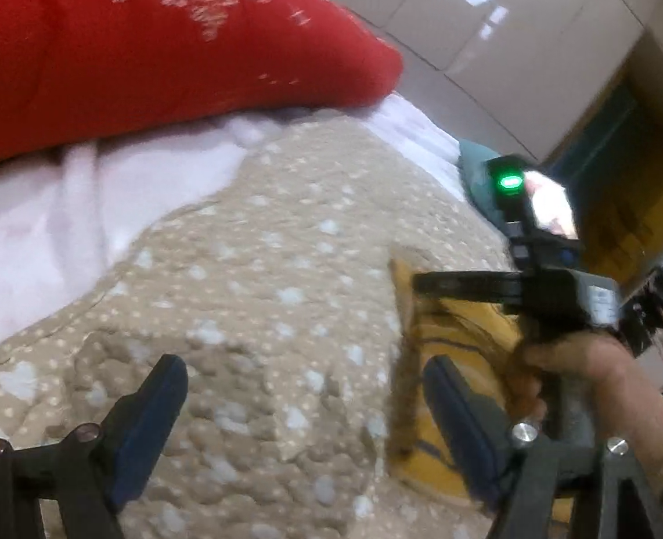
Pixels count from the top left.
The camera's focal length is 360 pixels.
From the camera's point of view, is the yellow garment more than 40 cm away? nope
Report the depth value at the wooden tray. No wooden tray in view, so I can't say.
